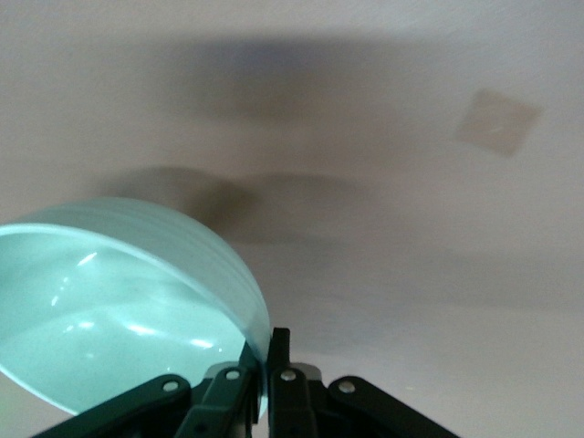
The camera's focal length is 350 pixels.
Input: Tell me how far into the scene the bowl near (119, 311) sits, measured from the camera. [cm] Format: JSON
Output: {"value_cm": 18.4}
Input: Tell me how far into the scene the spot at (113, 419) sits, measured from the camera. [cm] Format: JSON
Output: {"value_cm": 9.5}
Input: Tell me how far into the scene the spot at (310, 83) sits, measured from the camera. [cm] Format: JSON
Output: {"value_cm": 16.0}
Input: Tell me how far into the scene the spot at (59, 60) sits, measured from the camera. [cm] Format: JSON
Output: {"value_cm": 17.0}
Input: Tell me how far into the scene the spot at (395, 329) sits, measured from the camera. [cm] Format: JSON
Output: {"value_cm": 22.6}
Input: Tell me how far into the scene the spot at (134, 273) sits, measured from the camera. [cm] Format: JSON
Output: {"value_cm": 18.2}
